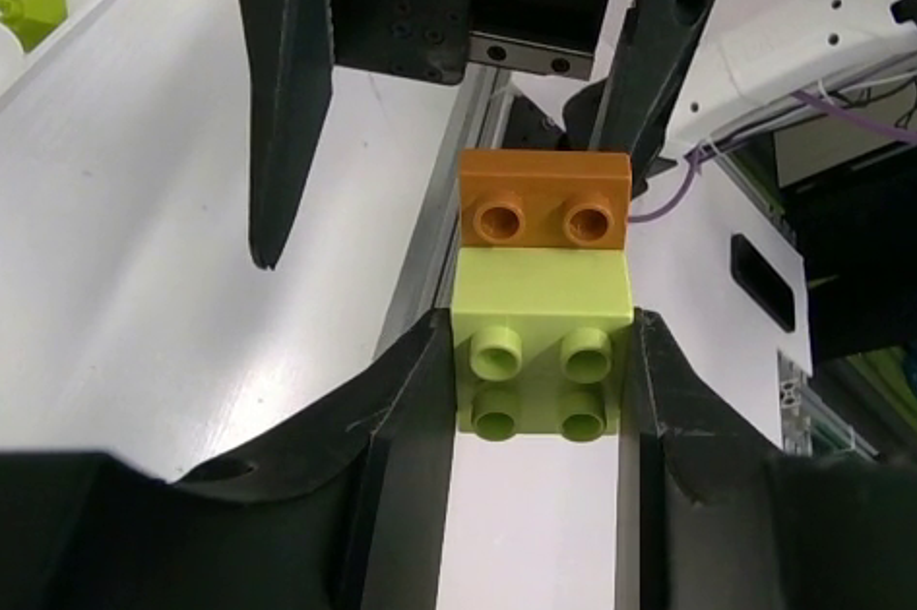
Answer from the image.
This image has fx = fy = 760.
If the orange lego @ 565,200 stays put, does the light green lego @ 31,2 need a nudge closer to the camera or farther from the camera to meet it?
closer
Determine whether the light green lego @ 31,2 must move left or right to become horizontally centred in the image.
right
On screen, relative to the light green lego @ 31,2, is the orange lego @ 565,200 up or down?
down
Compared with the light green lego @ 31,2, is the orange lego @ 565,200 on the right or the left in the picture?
right
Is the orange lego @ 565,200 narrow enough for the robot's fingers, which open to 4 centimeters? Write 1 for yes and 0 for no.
1
